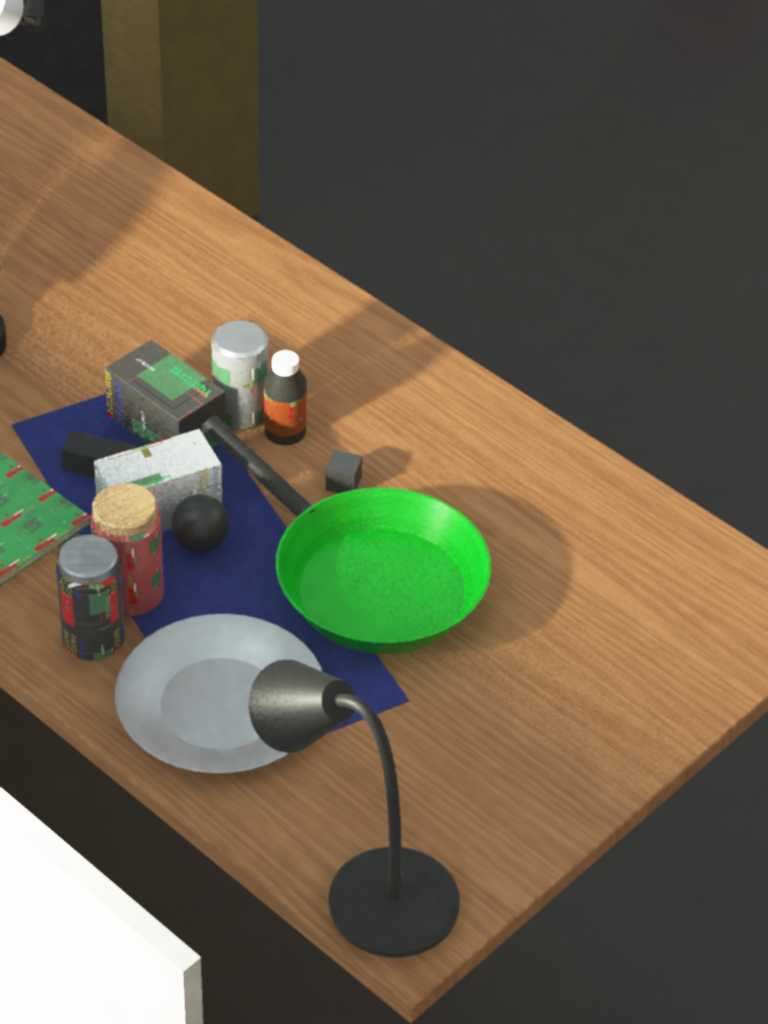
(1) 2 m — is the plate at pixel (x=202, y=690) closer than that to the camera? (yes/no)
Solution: no
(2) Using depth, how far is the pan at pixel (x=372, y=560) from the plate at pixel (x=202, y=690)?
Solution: 0.27 m
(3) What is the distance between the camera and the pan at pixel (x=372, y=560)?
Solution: 2.94 m
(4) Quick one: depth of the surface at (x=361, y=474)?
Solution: 3.04 m
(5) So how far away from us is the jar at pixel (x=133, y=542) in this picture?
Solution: 2.79 m
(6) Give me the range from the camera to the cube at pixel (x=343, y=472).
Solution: 3.00 m
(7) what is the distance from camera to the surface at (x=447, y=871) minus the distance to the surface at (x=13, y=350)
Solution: -0.57 m
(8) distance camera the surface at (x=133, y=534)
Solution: 2.78 m
